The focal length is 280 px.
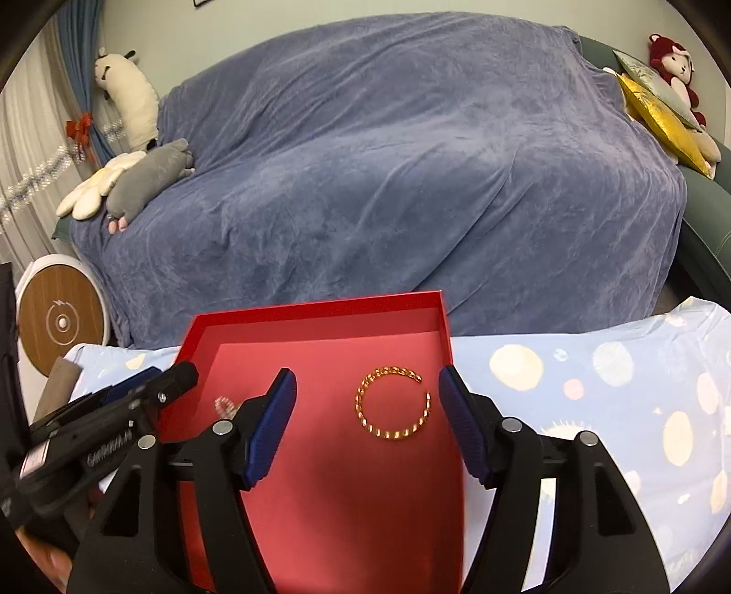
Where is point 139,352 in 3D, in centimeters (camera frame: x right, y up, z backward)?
(-31.1, -7.7, -28.8)

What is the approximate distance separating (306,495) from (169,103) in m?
1.660

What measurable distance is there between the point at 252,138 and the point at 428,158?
0.703 m

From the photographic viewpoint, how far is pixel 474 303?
2.093 ft

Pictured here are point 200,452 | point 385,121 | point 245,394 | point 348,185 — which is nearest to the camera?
point 200,452

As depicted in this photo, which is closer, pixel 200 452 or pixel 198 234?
pixel 200 452

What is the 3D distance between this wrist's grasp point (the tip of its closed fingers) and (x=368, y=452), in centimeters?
9.2

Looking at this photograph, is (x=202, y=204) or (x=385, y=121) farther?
(x=385, y=121)

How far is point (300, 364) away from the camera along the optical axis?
0.804 ft

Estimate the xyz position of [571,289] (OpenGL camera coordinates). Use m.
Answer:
(0.518, 0.017, -0.572)

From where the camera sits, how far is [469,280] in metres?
0.618

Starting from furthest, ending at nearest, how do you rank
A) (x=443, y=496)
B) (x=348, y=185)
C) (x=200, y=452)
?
(x=348, y=185) > (x=443, y=496) > (x=200, y=452)

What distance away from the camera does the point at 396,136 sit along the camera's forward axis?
64.4 centimetres

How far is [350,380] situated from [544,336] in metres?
0.178

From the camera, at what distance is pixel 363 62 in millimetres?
709

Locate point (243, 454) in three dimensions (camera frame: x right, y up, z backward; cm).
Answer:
(-3.5, -4.5, -6.6)

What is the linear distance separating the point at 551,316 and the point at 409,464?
633 millimetres

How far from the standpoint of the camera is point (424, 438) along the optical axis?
18.0 centimetres

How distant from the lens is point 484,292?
623 millimetres

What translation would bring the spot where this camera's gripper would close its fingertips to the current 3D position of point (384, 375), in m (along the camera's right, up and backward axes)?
(0.014, -0.027, -0.092)

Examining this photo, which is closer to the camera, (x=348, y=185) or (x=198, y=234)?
(x=348, y=185)

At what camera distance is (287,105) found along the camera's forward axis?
78.1cm

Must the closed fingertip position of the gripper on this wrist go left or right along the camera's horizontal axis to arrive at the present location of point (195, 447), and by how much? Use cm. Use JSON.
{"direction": "left", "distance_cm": 5.1}

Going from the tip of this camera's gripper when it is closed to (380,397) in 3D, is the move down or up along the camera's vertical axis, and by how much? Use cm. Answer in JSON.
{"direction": "down", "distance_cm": 4.2}

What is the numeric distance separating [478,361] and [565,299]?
554 mm

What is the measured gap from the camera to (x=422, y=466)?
0.543 ft

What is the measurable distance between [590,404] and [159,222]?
1018 mm
